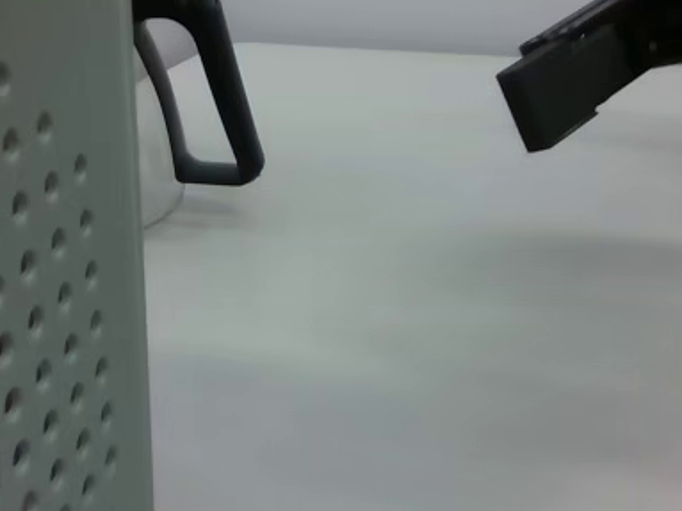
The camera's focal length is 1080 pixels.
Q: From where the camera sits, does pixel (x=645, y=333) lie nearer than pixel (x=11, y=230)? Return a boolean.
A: False
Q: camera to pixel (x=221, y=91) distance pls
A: 45.8 cm.
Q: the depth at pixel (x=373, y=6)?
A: 82.1 cm.
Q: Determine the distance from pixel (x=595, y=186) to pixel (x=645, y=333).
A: 15.3 cm.
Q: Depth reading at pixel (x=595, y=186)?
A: 53.0 cm.
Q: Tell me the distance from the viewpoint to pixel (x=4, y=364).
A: 16.9 cm.
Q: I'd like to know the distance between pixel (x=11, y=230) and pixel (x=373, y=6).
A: 68.3 cm.
